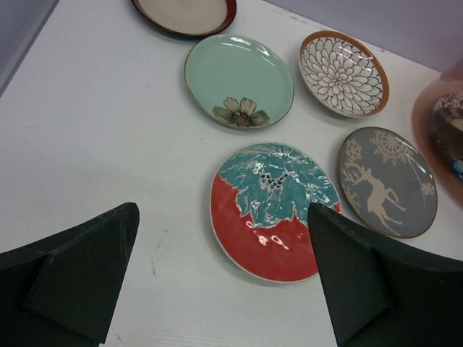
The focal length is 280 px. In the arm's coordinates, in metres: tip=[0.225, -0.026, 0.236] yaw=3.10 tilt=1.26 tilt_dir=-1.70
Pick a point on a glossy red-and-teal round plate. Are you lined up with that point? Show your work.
Glossy red-and-teal round plate: at (271, 210)
Where the gripper would land if lowered straight down: (180, 255)
Offset right in the image ≈ 0.130 m
Offset up in the image ≈ 0.067 m
Image right, in the arm's axes = (cos(yaw), sin(yaw)) = (cos(3.10), sin(3.10)) = (-0.999, 0.042)
Image up, in the arm's axes = (-sin(yaw), cos(yaw)) = (-0.042, -0.999)
Move = offset right · image right + offset up · image up = 0.130 · (-0.999, 0.042) + 0.067 · (-0.042, -0.999) = (-0.133, -0.061) m
Goal = tip + move = (0.225, -0.026) + (-0.133, -0.061) = (0.092, -0.087) m
Distance to move = √((-0.133)² + (-0.061)²) = 0.146 m
Lined up (within 0.02 m)? 0.146 ≥ 0.02, so no
